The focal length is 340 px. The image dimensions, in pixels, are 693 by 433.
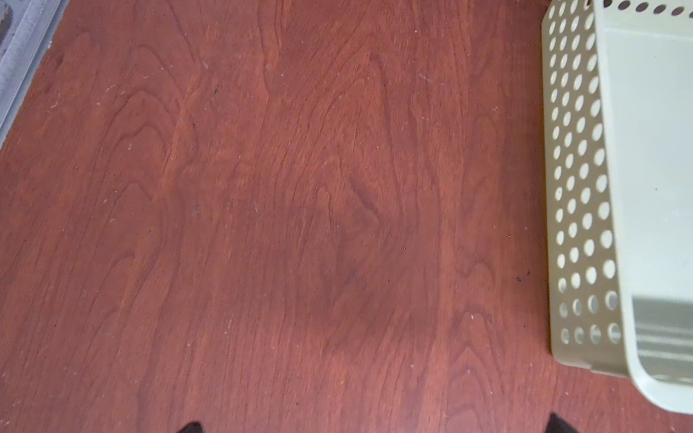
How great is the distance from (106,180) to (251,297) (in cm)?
14.3

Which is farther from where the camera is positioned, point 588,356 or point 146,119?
point 146,119

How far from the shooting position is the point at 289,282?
24.3cm

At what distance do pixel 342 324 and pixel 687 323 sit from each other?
238 mm

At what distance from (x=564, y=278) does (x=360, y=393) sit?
150 millimetres

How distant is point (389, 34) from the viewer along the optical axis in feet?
0.99

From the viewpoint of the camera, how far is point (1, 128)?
30.8cm

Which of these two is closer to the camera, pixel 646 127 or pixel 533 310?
pixel 533 310

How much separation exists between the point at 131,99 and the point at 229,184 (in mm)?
112

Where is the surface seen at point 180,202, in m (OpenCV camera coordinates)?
(-0.121, -0.009, 0.268)

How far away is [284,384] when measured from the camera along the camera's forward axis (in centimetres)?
22.3

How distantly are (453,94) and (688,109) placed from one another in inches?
7.57

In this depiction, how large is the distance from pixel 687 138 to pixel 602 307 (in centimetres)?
19.6

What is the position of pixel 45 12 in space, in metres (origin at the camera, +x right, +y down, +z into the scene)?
(-0.261, -0.166, 0.335)

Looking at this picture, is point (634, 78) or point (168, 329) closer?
point (168, 329)

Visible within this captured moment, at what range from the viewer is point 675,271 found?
0.720 feet

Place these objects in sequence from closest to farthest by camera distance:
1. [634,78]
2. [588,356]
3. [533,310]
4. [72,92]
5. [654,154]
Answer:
[588,356], [533,310], [654,154], [634,78], [72,92]

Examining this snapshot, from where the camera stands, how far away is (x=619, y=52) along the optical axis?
0.28 m

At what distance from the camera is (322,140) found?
276 mm

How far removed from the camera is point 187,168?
0.28 metres

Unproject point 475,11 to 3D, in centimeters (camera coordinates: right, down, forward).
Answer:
(11.7, -17.2, 30.5)

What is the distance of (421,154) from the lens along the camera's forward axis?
0.874 feet

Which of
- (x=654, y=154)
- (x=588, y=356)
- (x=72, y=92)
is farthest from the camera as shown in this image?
(x=72, y=92)
